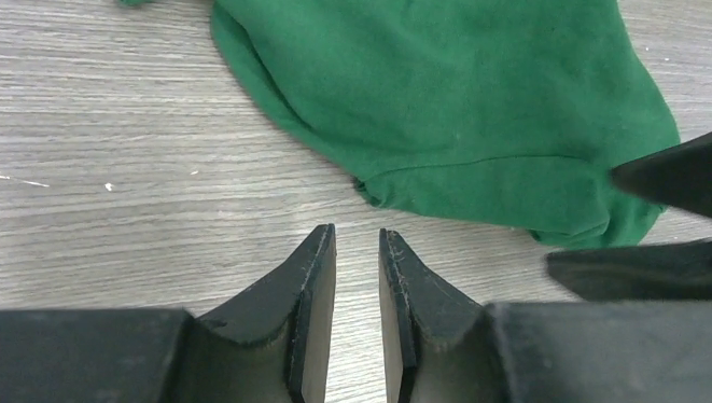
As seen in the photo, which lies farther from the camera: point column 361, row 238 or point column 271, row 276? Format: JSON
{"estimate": "point column 361, row 238"}
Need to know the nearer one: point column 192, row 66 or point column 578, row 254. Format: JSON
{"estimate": "point column 578, row 254"}
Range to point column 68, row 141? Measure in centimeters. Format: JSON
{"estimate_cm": 20.3}
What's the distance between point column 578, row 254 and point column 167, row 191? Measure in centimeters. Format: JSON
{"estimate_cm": 18.4}
